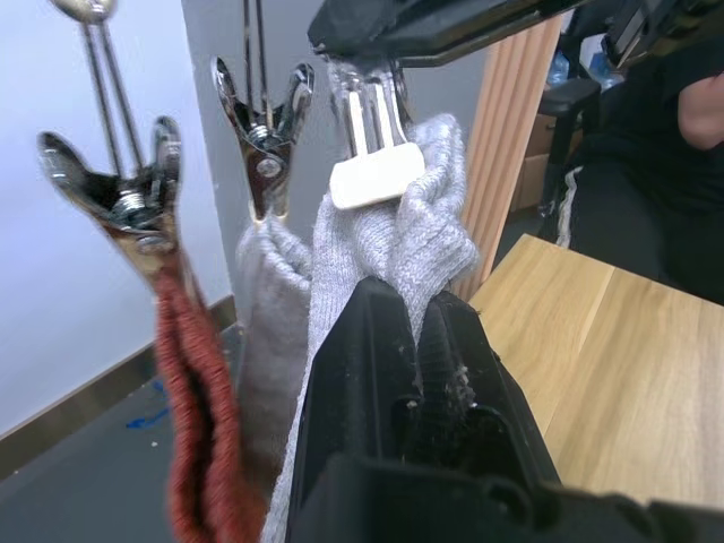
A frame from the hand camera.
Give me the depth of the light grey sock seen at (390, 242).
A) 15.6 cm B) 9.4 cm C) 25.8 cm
B
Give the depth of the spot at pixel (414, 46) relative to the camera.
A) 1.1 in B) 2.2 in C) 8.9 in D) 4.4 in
D
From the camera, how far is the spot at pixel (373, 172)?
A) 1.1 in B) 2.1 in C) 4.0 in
C
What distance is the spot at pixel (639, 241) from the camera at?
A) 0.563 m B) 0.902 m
B
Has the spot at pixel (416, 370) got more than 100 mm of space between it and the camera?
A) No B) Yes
A
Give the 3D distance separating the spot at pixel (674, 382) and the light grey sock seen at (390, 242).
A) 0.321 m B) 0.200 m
A
